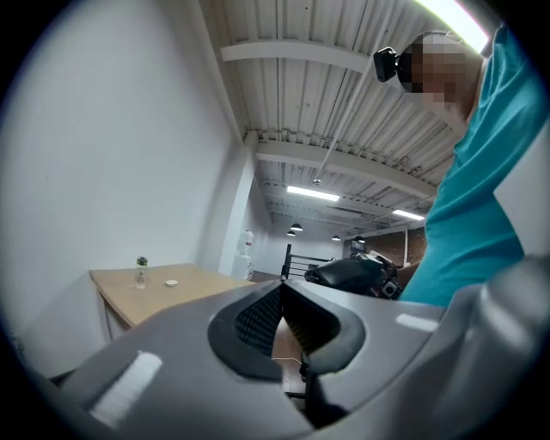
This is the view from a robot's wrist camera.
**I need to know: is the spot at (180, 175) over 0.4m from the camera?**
yes

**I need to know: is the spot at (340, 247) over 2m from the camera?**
yes

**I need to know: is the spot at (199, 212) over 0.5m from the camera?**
yes

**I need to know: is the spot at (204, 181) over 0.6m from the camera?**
yes

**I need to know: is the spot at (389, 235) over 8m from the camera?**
no

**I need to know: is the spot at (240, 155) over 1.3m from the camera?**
yes

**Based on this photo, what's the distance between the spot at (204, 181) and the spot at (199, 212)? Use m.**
Looks like 0.34m.

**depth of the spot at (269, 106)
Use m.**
Roughly 1.43m from the viewpoint.

